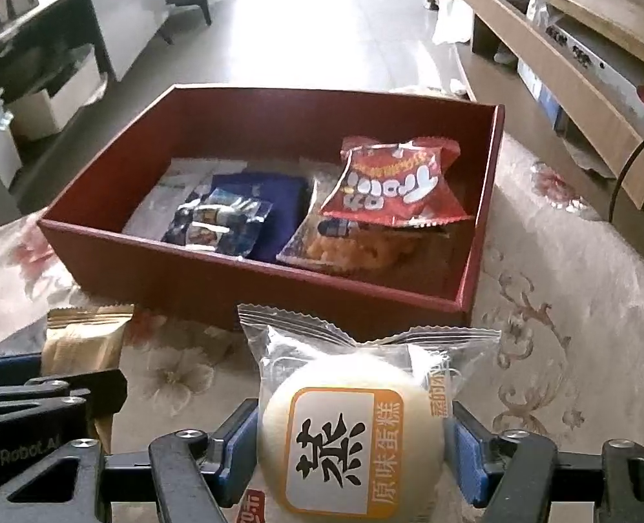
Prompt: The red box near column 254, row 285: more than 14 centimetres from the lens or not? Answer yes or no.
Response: yes

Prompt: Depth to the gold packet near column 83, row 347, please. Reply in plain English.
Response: The z-distance from the camera to the gold packet near column 83, row 347 is 18.8 centimetres.

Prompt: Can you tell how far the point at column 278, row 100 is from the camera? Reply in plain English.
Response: The point at column 278, row 100 sits 37.4 centimetres from the camera.

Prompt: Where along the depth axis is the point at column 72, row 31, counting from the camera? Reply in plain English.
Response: The point at column 72, row 31 lies at roughly 96.5 centimetres from the camera.

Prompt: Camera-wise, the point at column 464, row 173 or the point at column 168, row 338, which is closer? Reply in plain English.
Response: The nearer to the camera, of the point at column 464, row 173 and the point at column 168, row 338, is the point at column 168, row 338.

